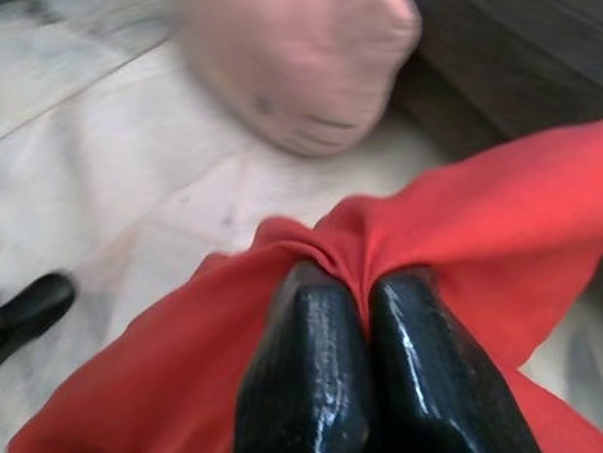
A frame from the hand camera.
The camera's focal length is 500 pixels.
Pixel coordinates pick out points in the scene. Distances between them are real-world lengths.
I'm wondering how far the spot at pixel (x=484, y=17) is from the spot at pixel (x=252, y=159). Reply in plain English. Straight line: 38.0 cm.
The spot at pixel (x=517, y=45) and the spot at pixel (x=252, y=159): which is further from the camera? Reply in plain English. The spot at pixel (x=252, y=159) is deeper.
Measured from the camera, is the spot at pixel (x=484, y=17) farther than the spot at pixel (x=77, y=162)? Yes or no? no
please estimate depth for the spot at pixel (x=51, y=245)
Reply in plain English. Around 71.5 cm.
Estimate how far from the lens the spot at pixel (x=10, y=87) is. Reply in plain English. Approximately 81.2 cm.
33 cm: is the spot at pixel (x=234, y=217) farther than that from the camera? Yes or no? yes
